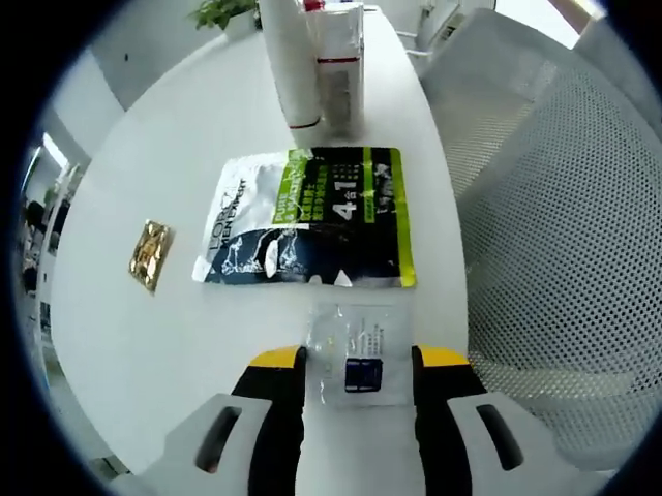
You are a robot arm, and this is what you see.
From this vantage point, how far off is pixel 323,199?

Somewhere near 15.1 cm.

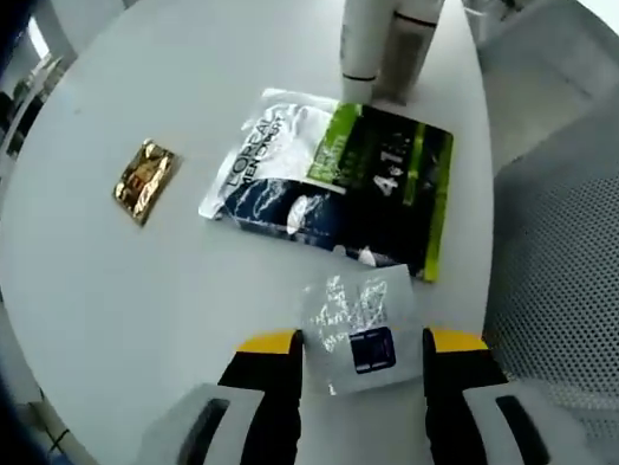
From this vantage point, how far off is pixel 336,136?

Somewhere near 16.5 cm.

